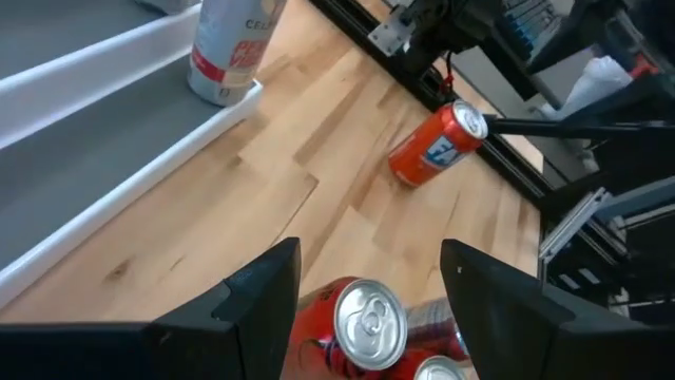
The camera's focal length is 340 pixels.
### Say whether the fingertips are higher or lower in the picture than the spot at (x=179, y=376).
higher

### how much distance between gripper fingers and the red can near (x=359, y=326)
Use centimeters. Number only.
11.3

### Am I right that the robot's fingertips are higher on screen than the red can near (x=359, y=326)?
yes

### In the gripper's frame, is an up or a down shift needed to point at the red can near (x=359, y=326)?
down

